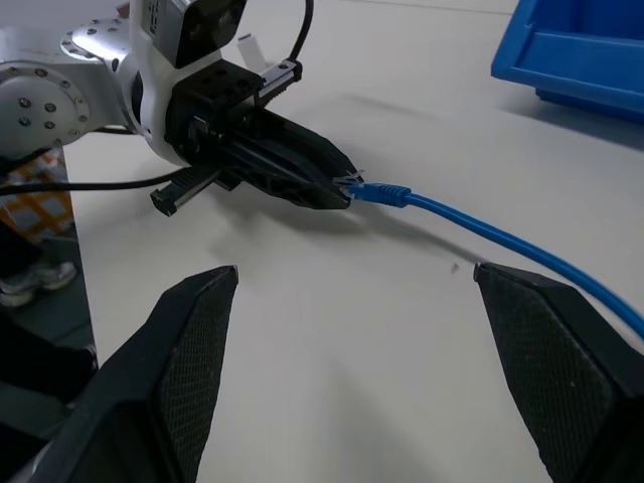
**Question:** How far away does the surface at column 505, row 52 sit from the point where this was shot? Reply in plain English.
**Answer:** Roughly 209mm.

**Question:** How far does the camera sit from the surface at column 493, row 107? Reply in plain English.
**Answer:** The camera is 242mm from the surface at column 493, row 107.

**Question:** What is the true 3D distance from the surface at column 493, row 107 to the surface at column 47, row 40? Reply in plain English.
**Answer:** Best guess: 270mm.

